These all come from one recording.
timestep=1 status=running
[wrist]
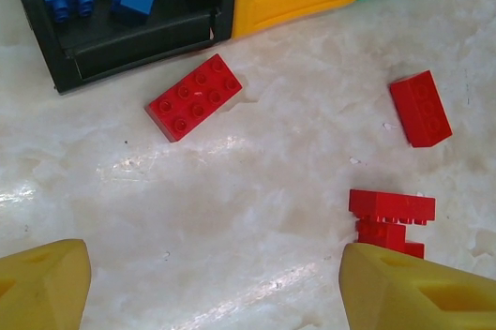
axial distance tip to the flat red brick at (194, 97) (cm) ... 17.0
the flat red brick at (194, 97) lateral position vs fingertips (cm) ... 1.4 left
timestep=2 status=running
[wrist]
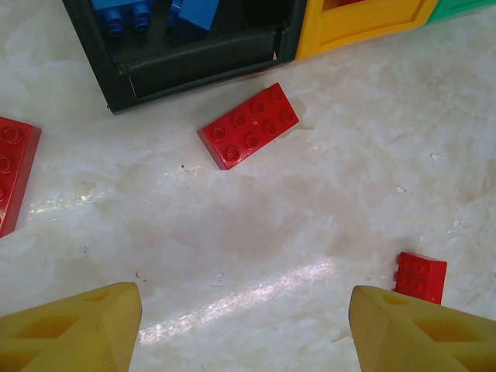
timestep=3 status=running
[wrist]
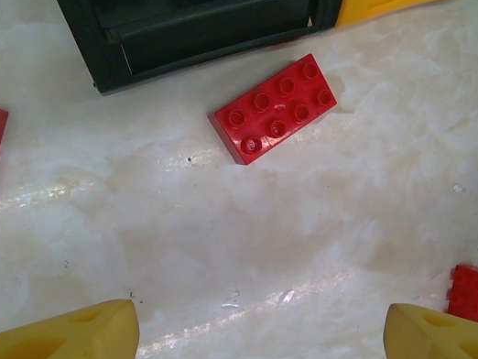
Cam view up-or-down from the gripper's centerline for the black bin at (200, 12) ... up
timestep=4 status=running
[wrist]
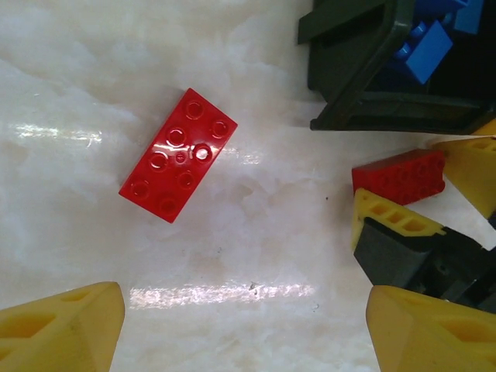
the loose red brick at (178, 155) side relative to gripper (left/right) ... left
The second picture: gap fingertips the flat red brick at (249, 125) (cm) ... 13.7
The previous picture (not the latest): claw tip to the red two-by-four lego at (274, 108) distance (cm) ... 12.5
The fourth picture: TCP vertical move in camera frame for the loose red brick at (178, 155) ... up
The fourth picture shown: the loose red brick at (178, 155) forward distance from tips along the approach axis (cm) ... 7.6
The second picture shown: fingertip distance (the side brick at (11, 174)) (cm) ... 14.8
